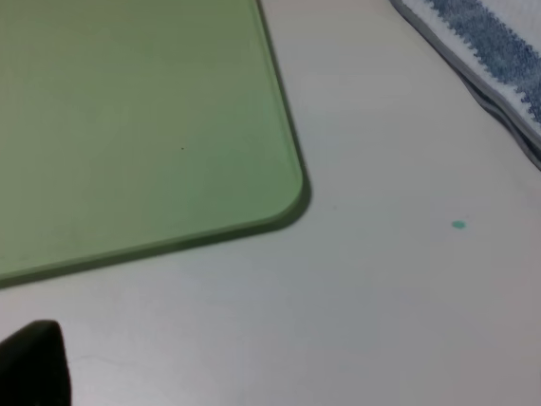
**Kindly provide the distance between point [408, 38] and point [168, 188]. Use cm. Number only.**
24.2

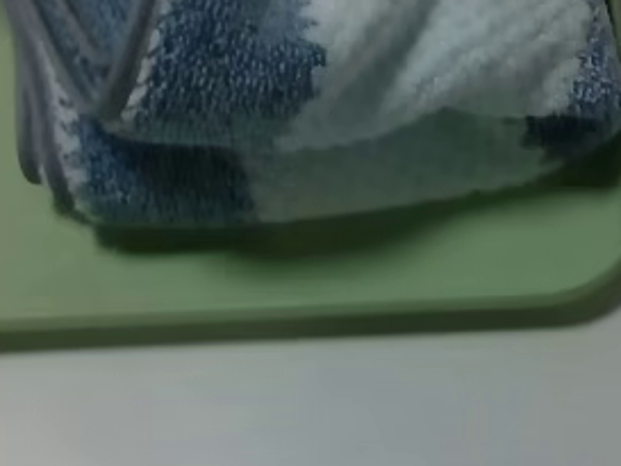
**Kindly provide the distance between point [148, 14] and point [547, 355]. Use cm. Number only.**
14.3

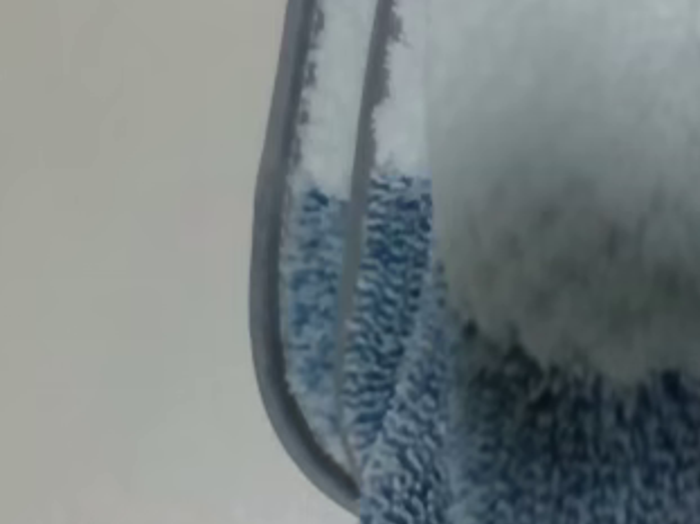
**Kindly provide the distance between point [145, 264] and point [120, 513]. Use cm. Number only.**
4.8

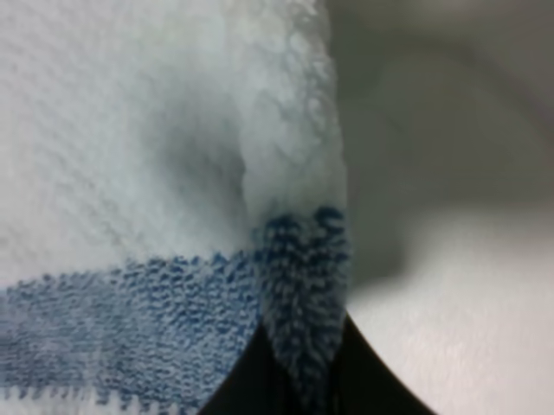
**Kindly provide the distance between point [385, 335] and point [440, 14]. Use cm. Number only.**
10.0

